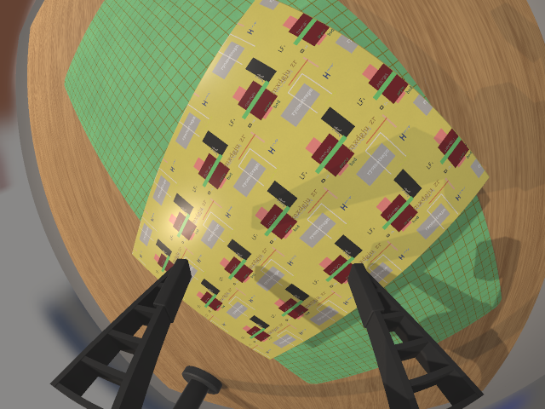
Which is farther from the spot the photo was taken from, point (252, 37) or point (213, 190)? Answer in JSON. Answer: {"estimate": "point (213, 190)"}
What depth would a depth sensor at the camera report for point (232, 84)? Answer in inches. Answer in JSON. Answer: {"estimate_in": 4.7}
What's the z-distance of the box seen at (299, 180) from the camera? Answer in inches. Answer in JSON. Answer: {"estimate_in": 5.1}
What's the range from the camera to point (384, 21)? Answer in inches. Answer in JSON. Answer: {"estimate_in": 4.7}
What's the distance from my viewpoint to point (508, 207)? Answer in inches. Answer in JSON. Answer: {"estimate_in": 5.2}
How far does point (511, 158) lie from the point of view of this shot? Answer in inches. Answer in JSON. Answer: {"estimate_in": 4.7}
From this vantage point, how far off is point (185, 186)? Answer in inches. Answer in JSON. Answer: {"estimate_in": 6.0}
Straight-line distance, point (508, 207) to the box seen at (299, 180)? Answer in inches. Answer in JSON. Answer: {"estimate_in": 8.5}
